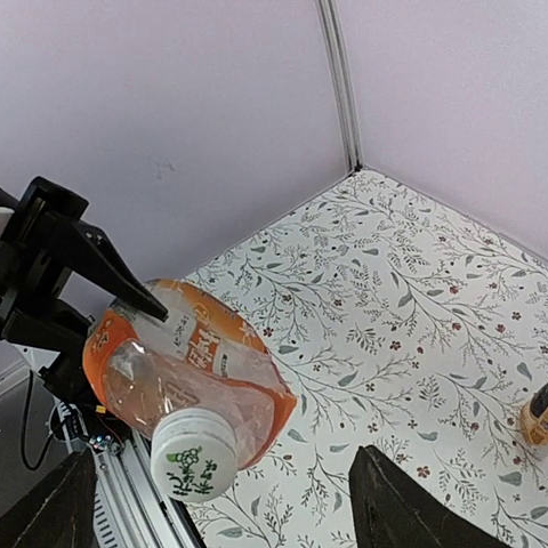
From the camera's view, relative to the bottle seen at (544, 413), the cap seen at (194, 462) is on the left.
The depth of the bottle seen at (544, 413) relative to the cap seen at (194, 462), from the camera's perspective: farther.
